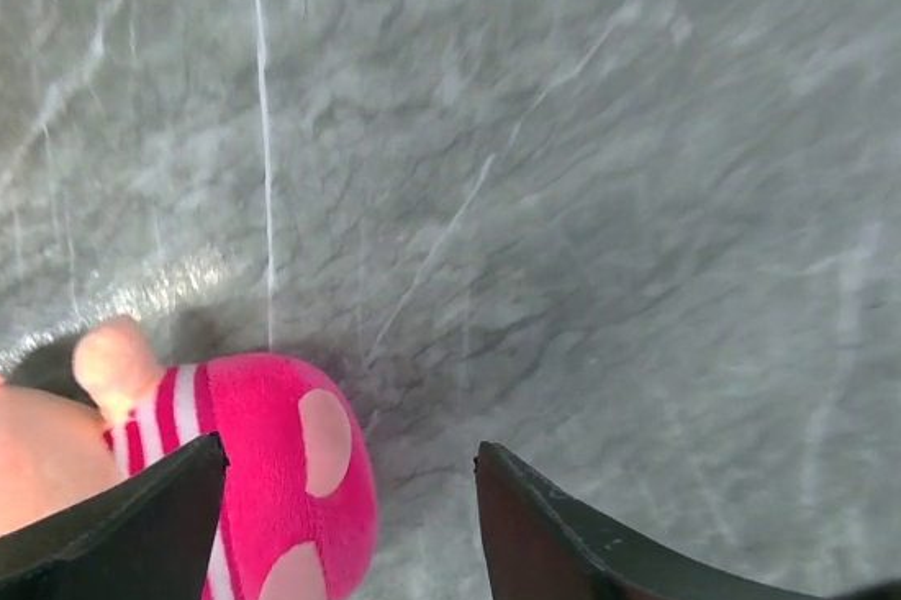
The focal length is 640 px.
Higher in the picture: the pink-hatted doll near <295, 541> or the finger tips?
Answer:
The finger tips.
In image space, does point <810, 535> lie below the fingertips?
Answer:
Yes.
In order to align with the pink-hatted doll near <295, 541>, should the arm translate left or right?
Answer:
Left.
